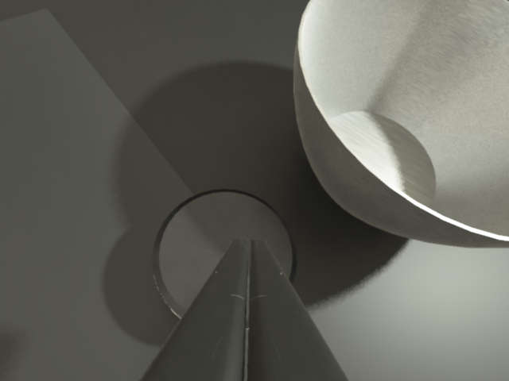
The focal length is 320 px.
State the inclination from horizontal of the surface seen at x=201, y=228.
about 0 deg

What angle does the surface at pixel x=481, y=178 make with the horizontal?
about 60 deg

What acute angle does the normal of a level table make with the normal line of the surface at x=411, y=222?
about 77 deg

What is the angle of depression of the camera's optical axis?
about 63 deg

